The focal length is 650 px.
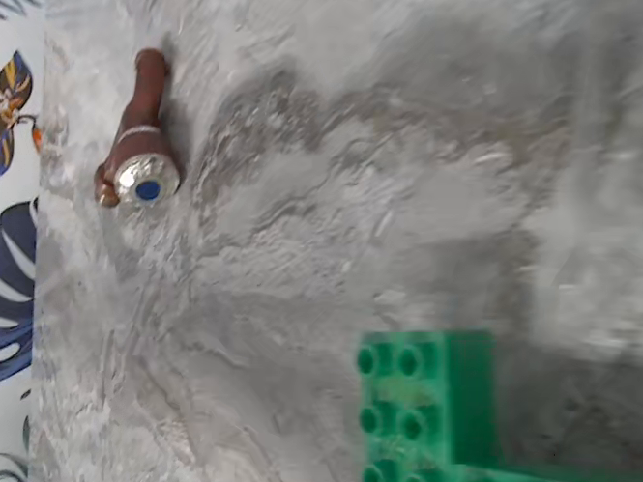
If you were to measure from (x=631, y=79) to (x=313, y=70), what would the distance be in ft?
0.44

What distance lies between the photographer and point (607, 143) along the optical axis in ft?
0.65

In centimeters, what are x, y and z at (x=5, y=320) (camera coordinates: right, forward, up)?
(-37.2, 69.9, -8.6)

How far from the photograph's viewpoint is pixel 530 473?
0.17m

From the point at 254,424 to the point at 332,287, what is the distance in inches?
3.28

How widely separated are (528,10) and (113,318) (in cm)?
35.1

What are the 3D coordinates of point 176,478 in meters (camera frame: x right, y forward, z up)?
(-0.089, 0.379, -0.136)

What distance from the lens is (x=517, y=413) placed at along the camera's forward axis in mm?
211

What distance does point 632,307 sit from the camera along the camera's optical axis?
189mm

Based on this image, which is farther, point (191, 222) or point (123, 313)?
point (123, 313)

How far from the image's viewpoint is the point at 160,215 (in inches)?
16.26

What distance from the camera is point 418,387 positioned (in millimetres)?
193

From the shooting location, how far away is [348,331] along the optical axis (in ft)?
0.88

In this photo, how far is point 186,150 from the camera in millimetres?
385

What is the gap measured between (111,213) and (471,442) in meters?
0.37

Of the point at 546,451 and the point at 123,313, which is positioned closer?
the point at 546,451

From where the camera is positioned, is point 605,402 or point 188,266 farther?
point 188,266

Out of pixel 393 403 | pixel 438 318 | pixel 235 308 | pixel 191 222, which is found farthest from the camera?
pixel 191 222

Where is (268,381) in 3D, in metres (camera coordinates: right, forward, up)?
(-0.027, 0.309, -0.063)

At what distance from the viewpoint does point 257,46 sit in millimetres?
331

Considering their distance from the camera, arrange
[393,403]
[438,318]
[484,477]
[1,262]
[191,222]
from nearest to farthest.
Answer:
[484,477] < [393,403] < [438,318] < [191,222] < [1,262]

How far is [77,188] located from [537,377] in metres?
0.45

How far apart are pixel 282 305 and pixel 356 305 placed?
47mm
